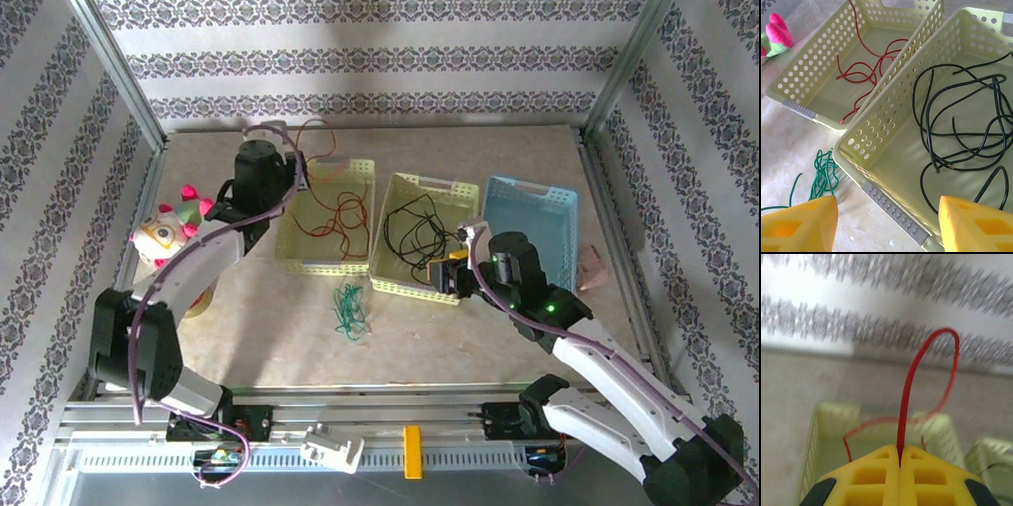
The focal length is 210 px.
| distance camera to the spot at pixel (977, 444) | 12.3 in |
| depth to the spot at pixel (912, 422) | 13.1 in |
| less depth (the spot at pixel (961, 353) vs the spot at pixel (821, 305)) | the spot at pixel (821, 305) |
